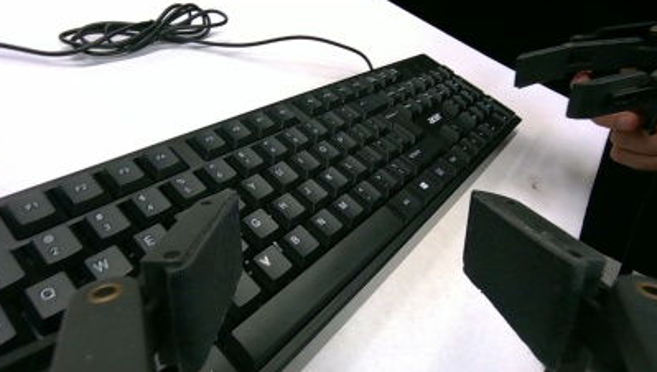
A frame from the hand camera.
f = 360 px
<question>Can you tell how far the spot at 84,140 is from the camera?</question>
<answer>Close to 8.0 inches.</answer>
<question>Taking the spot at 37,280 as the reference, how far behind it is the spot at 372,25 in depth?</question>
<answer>Roughly 13.3 inches farther from the camera.</answer>
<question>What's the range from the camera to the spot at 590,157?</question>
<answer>The depth is 15.0 inches.</answer>
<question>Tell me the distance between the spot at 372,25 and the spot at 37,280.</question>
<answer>~17.6 inches</answer>
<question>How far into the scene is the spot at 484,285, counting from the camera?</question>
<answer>The depth is 3.6 inches.</answer>
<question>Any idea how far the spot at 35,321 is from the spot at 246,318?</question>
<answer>It comes to 2.8 inches.</answer>
